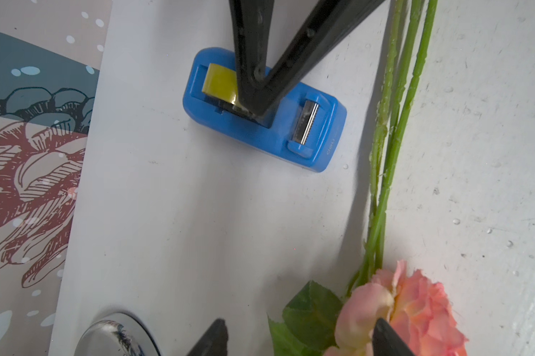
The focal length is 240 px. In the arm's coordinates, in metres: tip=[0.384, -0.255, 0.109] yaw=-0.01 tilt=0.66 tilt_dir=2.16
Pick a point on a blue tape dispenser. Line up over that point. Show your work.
Blue tape dispenser: pixel (297, 132)
Where the gripper would land: (348, 270)
Offset right in the image ≈ -0.021 m
Offset up in the image ≈ 0.090 m
Image right, in the arm's axes = (cos(yaw), sin(yaw)) = (cos(-0.01), sin(-0.01)) = (1.000, -0.010)
Image up, in the arm's axes = (-sin(yaw), cos(yaw)) = (0.010, 1.000)
Move = offset right · image right + offset up · image up = -0.021 · (1.000, -0.010) + 0.090 · (0.010, 1.000) = (-0.020, 0.090) m
Goal = tip + move = (0.384, -0.255) + (-0.020, 0.090) = (0.364, -0.165) m
Distance to move = √((-0.020)² + 0.090²) = 0.092 m
Already lined up (within 0.02 m)? 0.092 ≥ 0.02, so no
